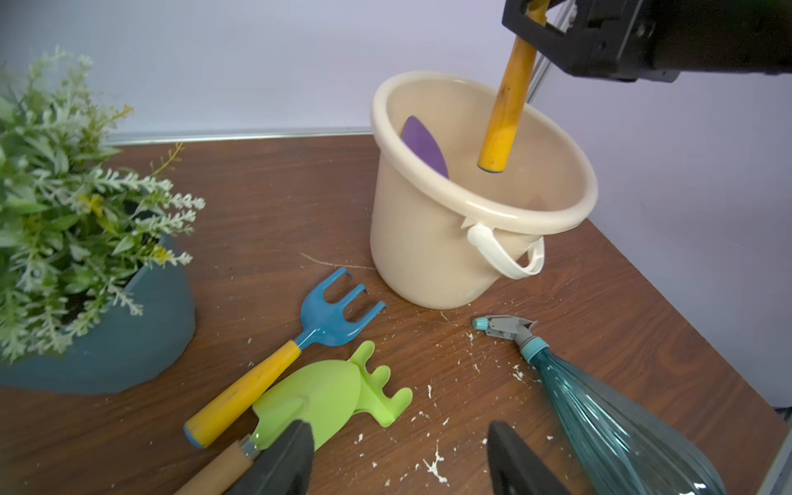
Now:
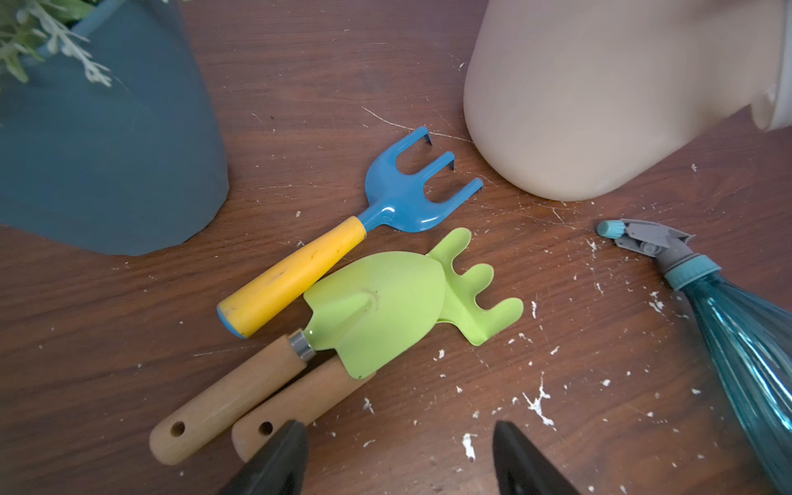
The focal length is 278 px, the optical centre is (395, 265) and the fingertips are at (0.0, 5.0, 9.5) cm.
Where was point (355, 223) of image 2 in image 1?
[292, 345]
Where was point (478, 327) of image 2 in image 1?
[387, 411]
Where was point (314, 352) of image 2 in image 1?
[259, 452]
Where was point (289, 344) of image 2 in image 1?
[239, 447]
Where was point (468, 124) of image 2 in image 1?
[374, 261]
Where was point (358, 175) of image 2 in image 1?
[296, 304]
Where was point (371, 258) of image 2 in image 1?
[305, 368]
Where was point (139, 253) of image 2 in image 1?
[118, 390]
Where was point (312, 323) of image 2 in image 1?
[258, 428]
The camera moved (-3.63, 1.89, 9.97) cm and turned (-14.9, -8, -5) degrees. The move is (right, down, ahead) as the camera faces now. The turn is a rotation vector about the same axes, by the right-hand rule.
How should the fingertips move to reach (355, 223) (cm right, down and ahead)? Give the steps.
Same point in image 1: (292, 345)
Lens distortion: small, but non-square pixels can throw off triangulation
Depth by eye ≈ 19.6 cm
Right of the camera ≈ -2.8 cm
Down from the camera ≈ -2.8 cm
From the fingertips = (right, down, depth) - fingertips = (-2.8, -2.8, 19.6) - (0.0, 5.0, 9.5) = (-2.8, -7.8, 10.1) cm
Between the fingers? no
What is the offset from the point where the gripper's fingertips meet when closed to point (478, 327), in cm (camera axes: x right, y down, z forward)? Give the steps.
Same point in image 1: (387, 411)
Lens distortion: small
With the camera's turn undone = (387, 411) rotated by (14.9, 8, 5) degrees = (416, 329)
Shift in x = 416 - 478 = -62 px
Pixels from centre = 416 - 395 = 21 px
Depth = (focal length × move right - pixels from centre × move ahead) / shift = (278 × (-3.63) - 21 × 9.97) / (-62) = (-1009.14 - 209.37) / (-62) = -1218.51 / (-62) = 19.7 cm
Right of the camera ≈ 5.8 cm
Down from the camera ≈ 4.1 cm
From the fingertips = (right, down, depth) - fingertips = (5.8, 4.1, 19.7) - (0.0, 5.0, 9.5) = (5.8, -0.9, 10.2) cm
Between the fingers? no
